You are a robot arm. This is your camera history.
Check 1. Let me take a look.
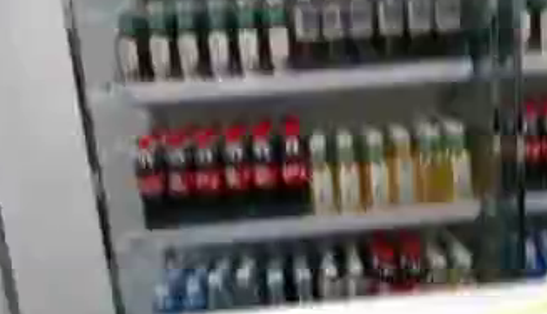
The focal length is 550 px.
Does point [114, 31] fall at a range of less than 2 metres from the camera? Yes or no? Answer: yes
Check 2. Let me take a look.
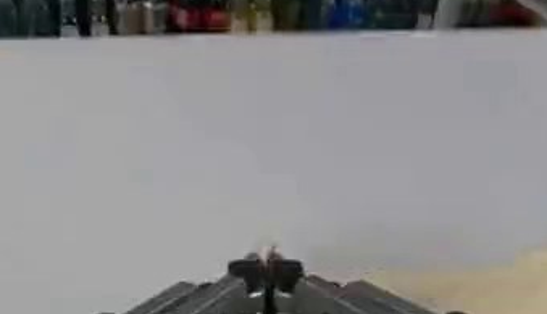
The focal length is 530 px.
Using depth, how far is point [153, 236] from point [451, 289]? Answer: ~0.19 metres
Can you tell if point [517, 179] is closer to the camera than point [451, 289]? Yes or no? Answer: no
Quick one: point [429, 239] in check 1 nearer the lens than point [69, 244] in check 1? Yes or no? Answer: yes
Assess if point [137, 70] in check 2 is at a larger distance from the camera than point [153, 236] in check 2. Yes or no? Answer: yes
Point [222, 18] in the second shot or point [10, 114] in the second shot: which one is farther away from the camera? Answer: My answer is point [222, 18] in the second shot.
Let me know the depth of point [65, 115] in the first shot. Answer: Depth: 2.07 metres.
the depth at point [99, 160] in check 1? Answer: Roughly 1.36 metres.
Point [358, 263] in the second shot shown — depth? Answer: Looks like 0.36 metres.
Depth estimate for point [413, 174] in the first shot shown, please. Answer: Looks like 1.41 metres.
